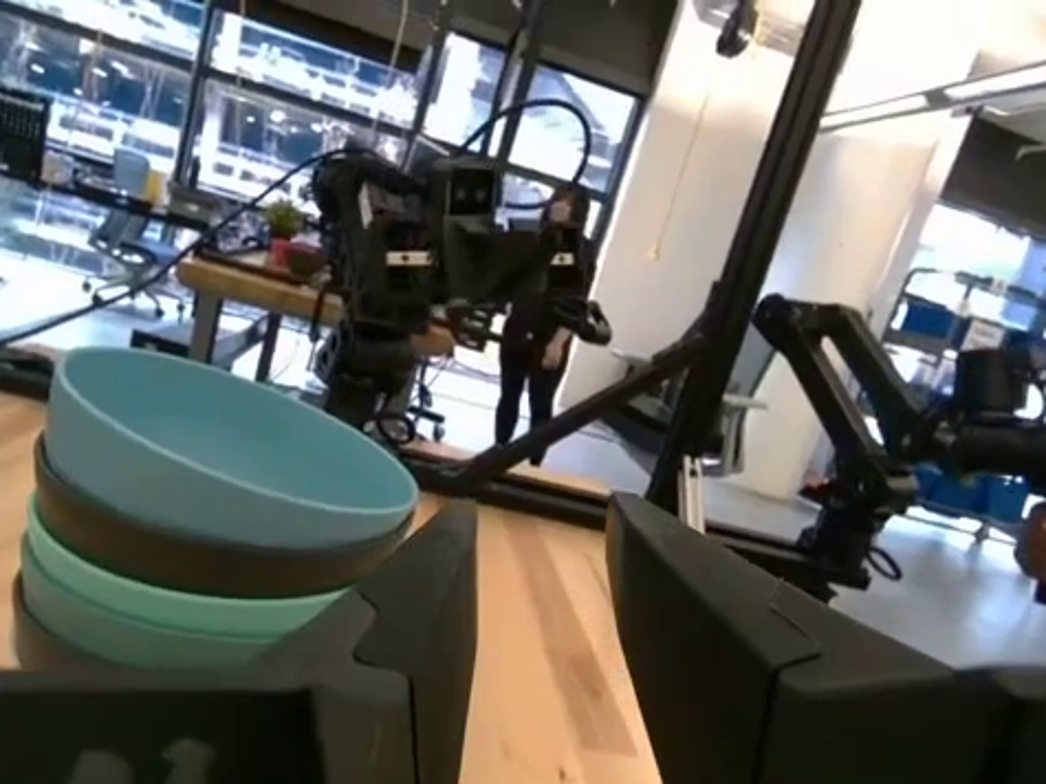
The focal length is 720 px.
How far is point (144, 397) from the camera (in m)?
0.314
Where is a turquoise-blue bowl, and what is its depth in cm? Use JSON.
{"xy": [194, 472], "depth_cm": 22.0}
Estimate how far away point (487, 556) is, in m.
0.644
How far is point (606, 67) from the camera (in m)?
4.646
